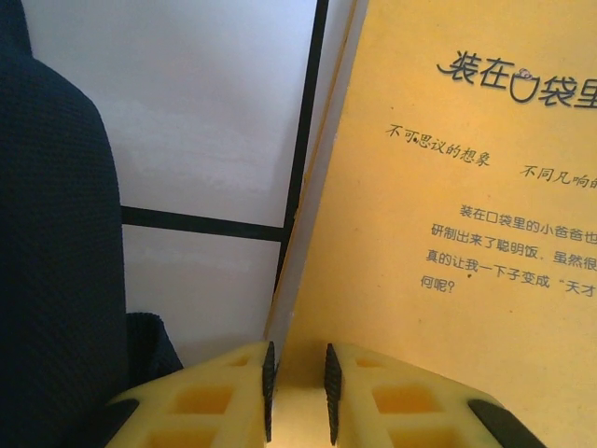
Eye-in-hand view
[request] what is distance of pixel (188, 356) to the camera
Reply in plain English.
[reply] Pixel (188, 356) appears at a camera distance of 3.6 in.
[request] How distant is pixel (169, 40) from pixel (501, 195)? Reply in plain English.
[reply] Between pixel (501, 195) and pixel (169, 40), the distance is 3.7 in.
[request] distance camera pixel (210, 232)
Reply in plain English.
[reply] Along the camera's viewing axis, pixel (210, 232) is 3.6 in out.
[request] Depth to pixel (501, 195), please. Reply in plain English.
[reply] The camera sees pixel (501, 195) at a depth of 4.0 in.
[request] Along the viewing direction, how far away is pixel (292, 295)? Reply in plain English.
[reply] The z-distance from the camera to pixel (292, 295) is 3.8 in.
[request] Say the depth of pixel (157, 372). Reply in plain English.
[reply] Measured from the camera, pixel (157, 372) is 3.2 in away.
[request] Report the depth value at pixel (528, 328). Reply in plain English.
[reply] Relative to the camera, pixel (528, 328) sits at a depth of 3.9 in.
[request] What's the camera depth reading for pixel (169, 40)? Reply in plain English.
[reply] By my estimate, pixel (169, 40) is 3.2 in from the camera.
